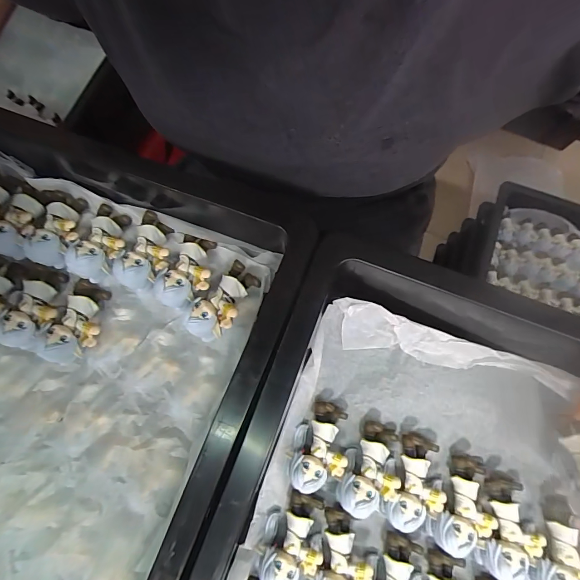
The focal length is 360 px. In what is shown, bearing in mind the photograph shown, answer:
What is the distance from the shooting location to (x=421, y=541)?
0.261m

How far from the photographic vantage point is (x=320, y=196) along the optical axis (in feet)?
0.928

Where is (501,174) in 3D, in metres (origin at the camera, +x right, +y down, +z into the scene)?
(0.689, -0.378, 1.173)

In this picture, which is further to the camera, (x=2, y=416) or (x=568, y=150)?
(x=568, y=150)

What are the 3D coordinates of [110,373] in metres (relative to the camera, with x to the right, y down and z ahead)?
(-0.138, 0.064, 0.276)

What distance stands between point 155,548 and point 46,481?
91mm

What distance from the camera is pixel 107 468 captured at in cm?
25.3

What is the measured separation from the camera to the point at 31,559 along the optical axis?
235mm

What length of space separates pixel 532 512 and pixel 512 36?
0.313 meters

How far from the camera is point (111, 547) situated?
0.242 metres

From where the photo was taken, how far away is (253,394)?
0.691 feet

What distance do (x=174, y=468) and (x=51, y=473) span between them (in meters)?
0.088

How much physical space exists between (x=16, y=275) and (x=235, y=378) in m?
0.208

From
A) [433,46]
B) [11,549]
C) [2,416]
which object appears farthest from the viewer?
[2,416]

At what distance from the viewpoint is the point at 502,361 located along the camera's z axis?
265 mm

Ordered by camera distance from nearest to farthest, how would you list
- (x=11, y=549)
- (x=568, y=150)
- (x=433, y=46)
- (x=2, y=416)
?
(x=433, y=46)
(x=11, y=549)
(x=2, y=416)
(x=568, y=150)

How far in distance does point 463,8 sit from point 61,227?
289mm

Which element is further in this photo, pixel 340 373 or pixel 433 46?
pixel 340 373

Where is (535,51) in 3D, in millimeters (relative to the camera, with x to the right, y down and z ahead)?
(125, -122, 184)

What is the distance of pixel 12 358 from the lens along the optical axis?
0.914 feet

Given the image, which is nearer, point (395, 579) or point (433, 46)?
point (433, 46)

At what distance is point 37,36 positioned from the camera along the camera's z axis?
2.032 ft

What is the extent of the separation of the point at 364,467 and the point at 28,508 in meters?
0.233
